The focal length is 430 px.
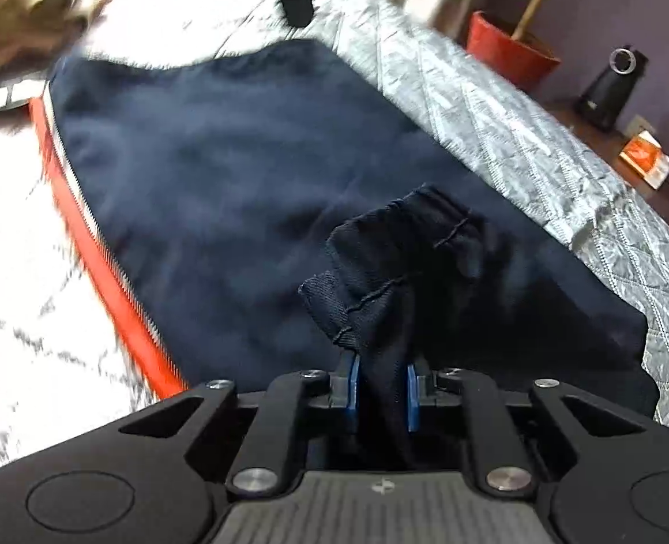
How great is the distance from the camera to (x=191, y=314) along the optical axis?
168 millimetres

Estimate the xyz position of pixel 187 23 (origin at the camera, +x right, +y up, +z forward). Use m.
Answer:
(-0.141, 0.224, 0.331)

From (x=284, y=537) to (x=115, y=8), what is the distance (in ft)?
1.48

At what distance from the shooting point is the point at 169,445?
6.6 centimetres

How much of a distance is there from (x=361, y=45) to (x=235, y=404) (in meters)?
0.41

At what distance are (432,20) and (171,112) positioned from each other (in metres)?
1.00

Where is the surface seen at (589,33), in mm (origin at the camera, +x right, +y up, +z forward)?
(736, 707, 957)

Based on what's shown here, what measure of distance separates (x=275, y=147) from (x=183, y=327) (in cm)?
13.3

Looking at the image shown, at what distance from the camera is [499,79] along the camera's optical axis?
47.1 centimetres

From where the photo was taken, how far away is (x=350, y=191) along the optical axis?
0.796 feet

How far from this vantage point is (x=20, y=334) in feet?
0.45

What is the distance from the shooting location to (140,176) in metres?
0.20

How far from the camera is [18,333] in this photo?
0.448ft

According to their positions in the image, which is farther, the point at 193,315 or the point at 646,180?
the point at 646,180

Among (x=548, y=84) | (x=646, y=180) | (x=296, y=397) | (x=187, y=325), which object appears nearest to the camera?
(x=296, y=397)

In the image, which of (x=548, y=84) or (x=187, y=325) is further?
(x=548, y=84)

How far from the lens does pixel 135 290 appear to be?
0.17 metres

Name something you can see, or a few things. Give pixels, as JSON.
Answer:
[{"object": "navy garment", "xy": [385, 266]}]
